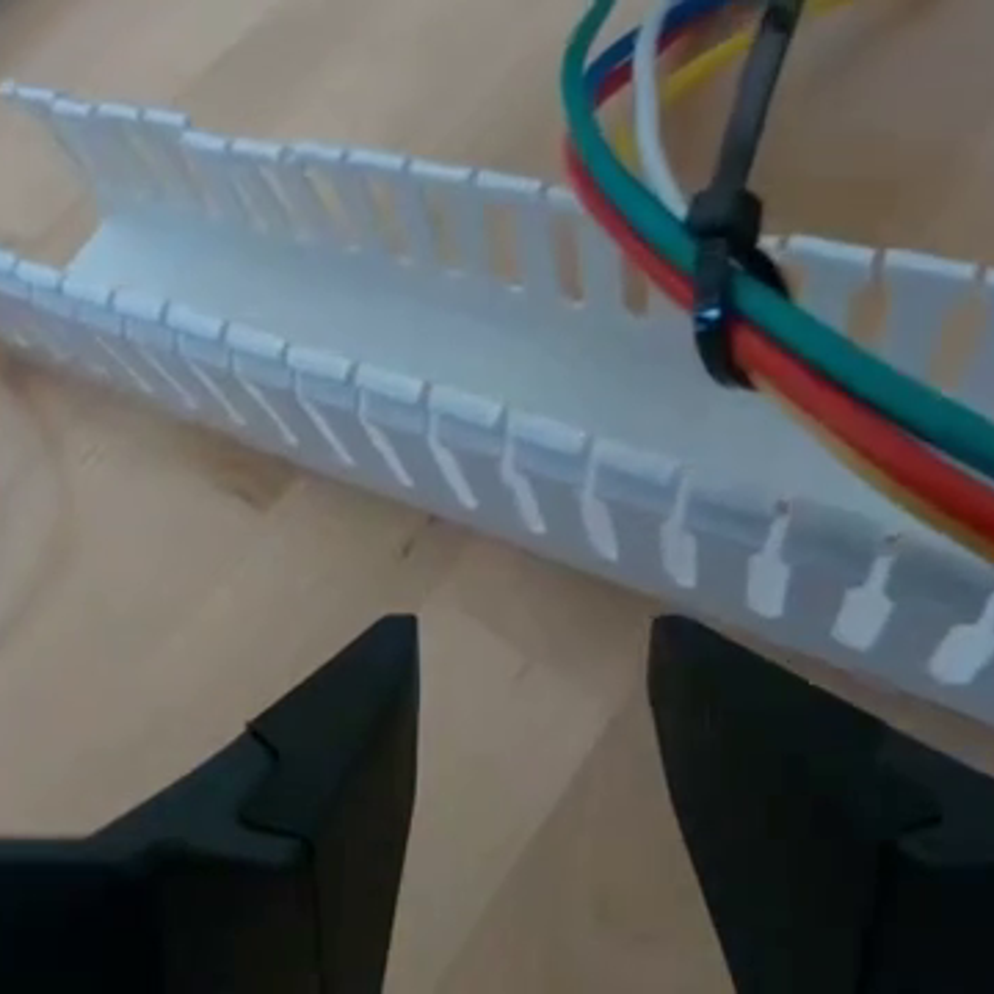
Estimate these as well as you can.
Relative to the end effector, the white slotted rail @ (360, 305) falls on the left.
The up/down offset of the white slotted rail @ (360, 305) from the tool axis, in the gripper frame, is 2.7 cm up.
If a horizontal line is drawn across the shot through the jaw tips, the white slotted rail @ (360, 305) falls above it.
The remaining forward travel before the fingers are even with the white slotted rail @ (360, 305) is 12.3 cm.
